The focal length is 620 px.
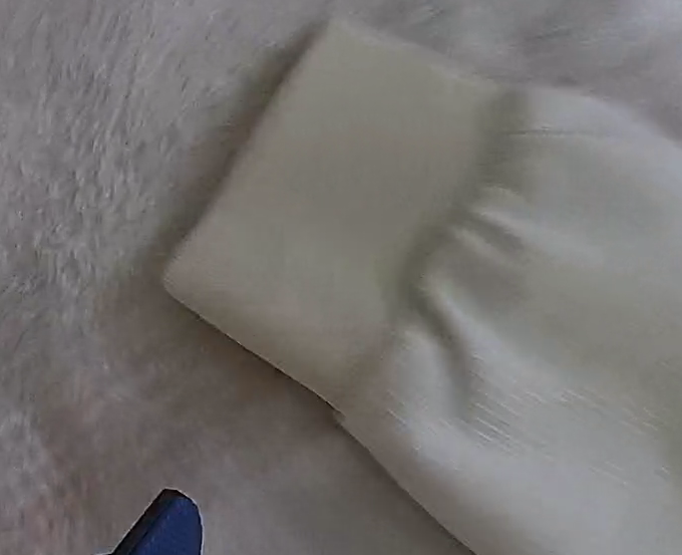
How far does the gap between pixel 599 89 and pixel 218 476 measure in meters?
0.17

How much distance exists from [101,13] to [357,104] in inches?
3.53

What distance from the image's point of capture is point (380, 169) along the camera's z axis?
17.4cm

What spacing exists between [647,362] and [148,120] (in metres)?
0.17

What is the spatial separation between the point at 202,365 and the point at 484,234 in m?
0.09

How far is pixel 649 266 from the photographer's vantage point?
6.99 inches

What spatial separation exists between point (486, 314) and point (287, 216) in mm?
63

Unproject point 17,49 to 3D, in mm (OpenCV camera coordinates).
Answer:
(-108, -75, 172)

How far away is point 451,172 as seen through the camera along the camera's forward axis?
0.572 feet

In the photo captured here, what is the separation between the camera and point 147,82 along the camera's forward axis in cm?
17.5

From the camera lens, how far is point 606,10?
0.615 feet

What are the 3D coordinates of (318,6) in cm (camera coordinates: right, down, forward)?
(-1.0, -8.4, 18.0)

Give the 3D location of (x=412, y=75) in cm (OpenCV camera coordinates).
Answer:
(2.0, -6.1, 17.8)

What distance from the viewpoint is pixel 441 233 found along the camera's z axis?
0.566 ft

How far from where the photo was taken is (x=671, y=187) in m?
0.18

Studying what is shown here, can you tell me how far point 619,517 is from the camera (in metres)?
0.17

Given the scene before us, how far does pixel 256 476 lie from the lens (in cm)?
17.0

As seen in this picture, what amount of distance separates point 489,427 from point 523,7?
0.444ft
